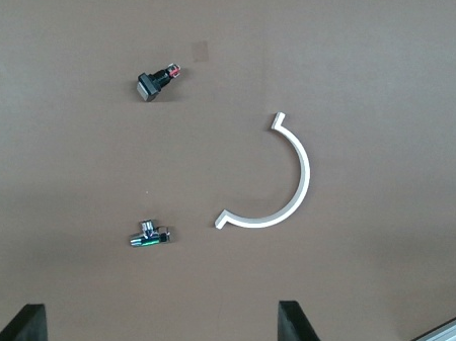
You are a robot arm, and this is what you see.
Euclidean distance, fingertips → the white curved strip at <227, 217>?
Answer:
42.6 cm
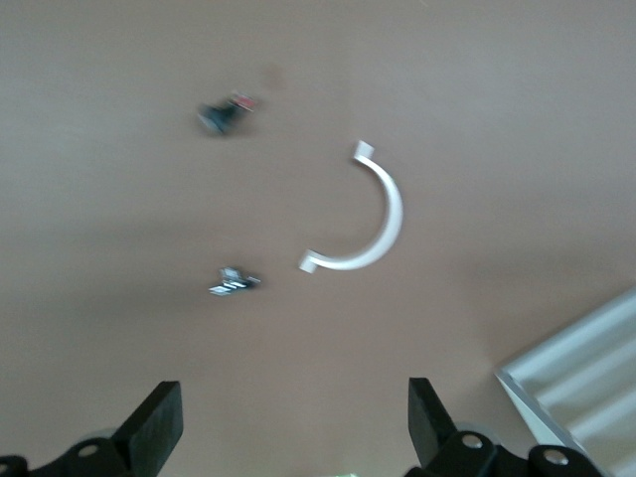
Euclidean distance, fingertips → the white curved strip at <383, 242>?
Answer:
39.4 cm
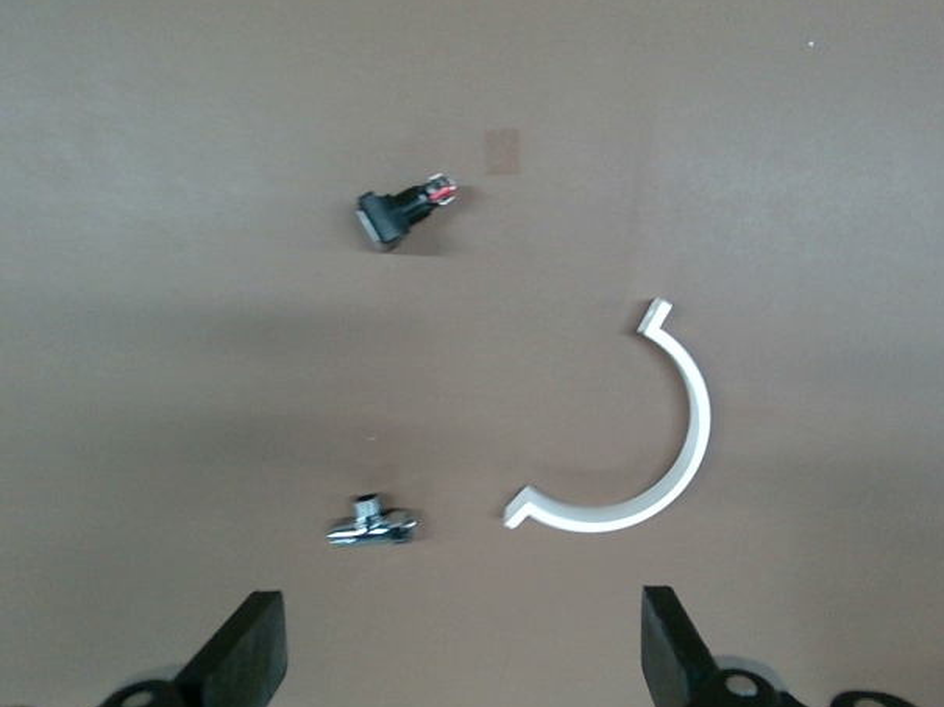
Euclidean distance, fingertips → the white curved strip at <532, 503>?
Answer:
27.9 cm
